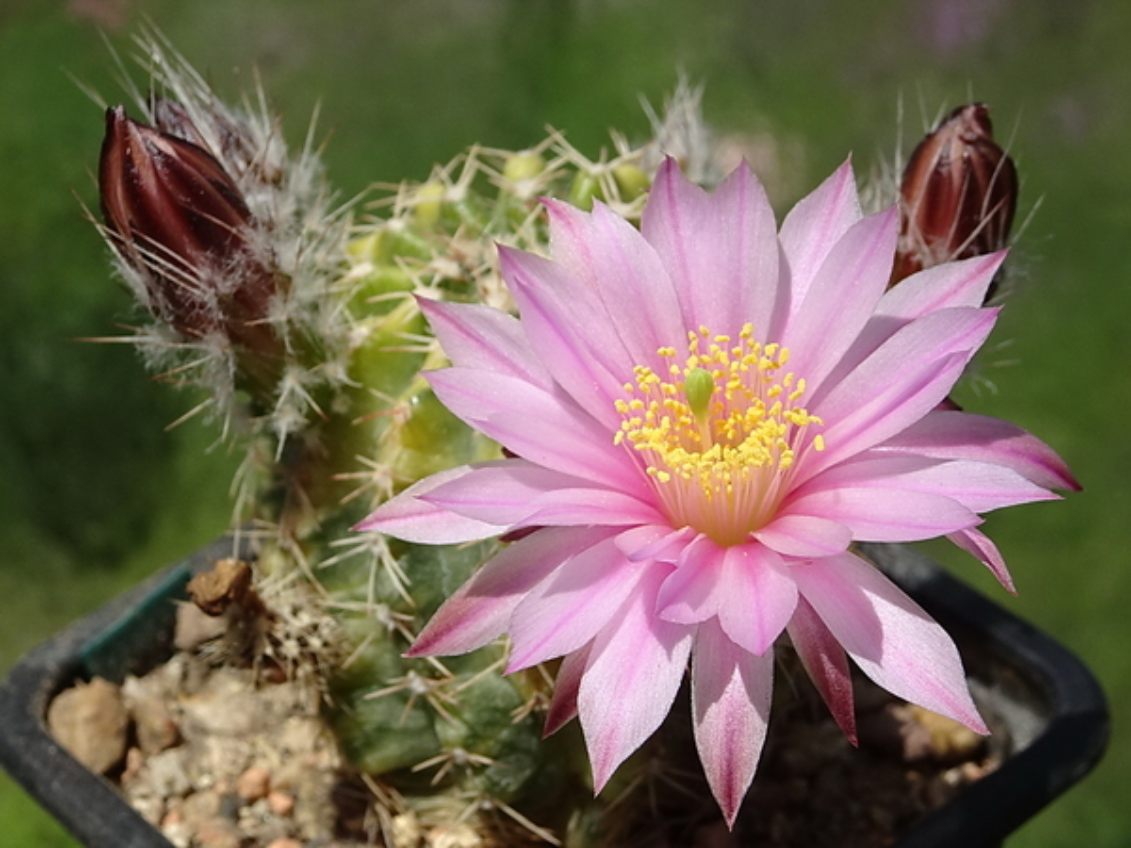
Tell me the distance between the camera and the dark red flower bud @ 185,232. About 14.2 cm.
how much behind the pale pink petal @ 932,479 is the brown stone @ 91,724 About 5.7 cm.
Between the cactus plant and the pink cactus flower, which is further from where the shot was taken? The cactus plant.
Could you estimate how far the flower center is from the camera? About 14.0 cm.
depth of pixel 854,308 About 13.1 cm.
Say the depth of pixel 881,509. About 12.4 cm.
depth from camera for pixel 306,477 About 16.0 cm.
What depth would a depth sensor at the camera report for pixel 164,262? About 14.0 cm.
